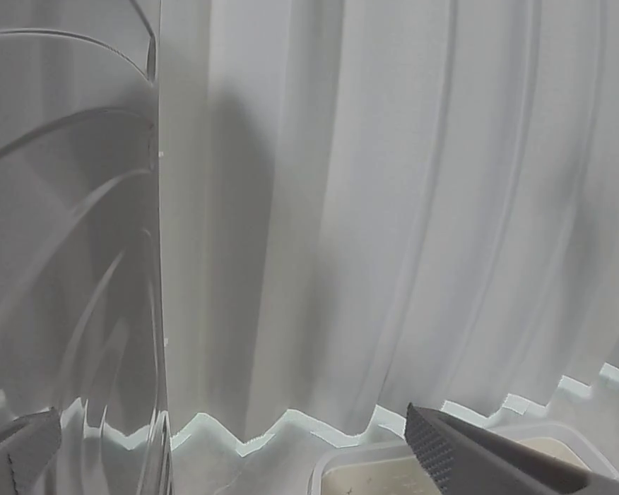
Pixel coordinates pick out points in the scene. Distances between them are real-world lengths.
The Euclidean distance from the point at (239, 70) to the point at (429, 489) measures 25 inches.
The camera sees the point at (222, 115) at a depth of 21 inches.
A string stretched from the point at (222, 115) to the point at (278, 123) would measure 4 inches.
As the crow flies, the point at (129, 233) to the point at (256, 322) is 15 inches.
